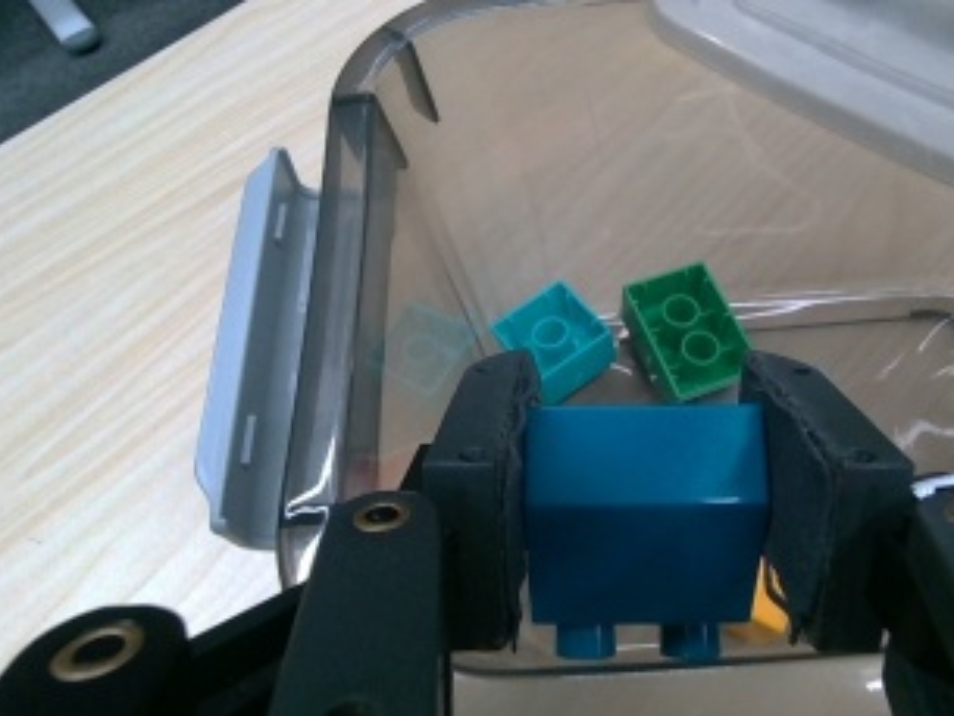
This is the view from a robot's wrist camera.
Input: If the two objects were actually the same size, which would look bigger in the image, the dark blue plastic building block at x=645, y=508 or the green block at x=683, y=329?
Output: The dark blue plastic building block
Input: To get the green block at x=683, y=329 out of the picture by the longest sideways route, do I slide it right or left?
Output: Left
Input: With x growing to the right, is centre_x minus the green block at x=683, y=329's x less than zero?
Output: Yes
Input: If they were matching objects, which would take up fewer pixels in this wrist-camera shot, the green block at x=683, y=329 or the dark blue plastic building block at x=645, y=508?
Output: The green block
